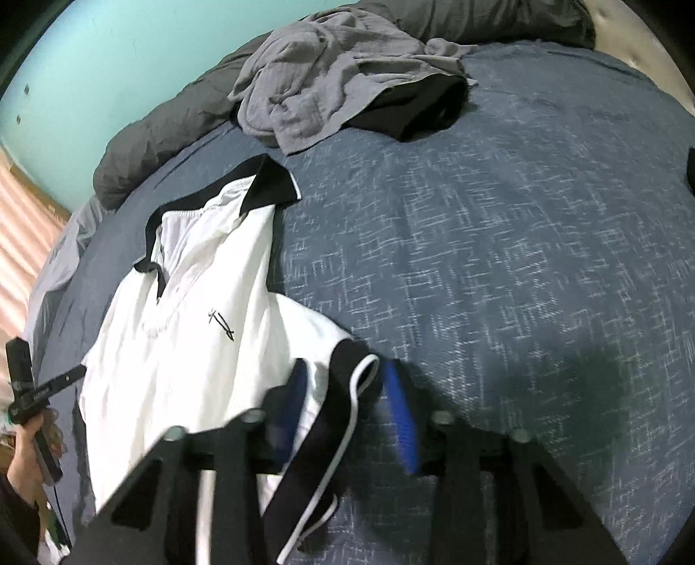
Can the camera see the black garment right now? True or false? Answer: true
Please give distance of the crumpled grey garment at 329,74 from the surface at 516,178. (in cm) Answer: 32.5 centimeters
